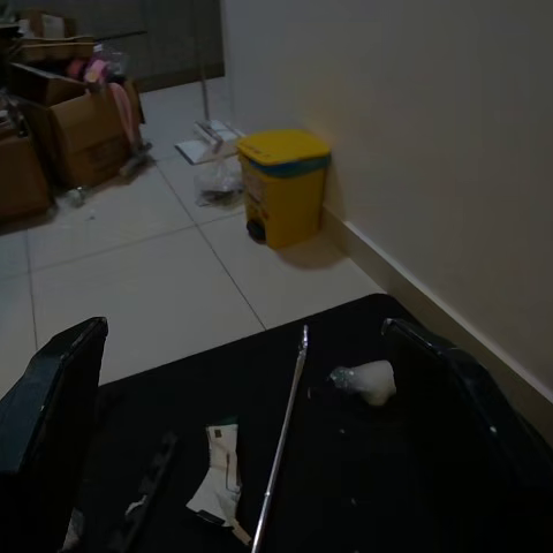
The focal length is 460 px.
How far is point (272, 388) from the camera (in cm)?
94.6
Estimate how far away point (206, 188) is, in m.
1.529
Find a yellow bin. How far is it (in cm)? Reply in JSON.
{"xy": [285, 164], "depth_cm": 116.1}
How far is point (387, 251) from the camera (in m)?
1.114
